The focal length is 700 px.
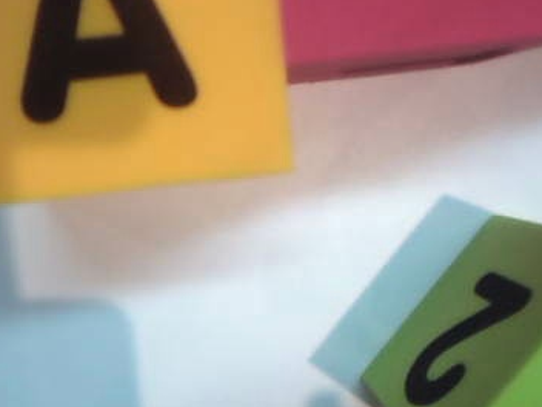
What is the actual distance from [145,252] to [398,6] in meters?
0.079

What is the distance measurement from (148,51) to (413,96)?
0.077m

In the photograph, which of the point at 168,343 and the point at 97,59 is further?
the point at 168,343

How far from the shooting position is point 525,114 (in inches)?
6.65

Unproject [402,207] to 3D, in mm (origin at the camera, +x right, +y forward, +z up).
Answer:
(31, 167, -1)

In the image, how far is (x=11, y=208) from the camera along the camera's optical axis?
0.156 meters

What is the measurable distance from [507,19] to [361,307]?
7.6cm

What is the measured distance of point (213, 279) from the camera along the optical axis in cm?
16.3

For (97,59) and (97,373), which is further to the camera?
(97,373)

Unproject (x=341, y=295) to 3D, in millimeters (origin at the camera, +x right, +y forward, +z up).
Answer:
(17, 167, -22)

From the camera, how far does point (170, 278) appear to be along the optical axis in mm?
161

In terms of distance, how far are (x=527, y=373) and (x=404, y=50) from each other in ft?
0.188

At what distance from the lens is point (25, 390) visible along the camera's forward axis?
15.9 centimetres

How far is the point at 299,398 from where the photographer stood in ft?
0.550

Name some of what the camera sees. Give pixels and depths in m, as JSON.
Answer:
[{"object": "block", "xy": [114, 42], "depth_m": 0.107}]

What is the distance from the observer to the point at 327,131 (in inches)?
6.43

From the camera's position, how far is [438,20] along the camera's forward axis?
11.3cm
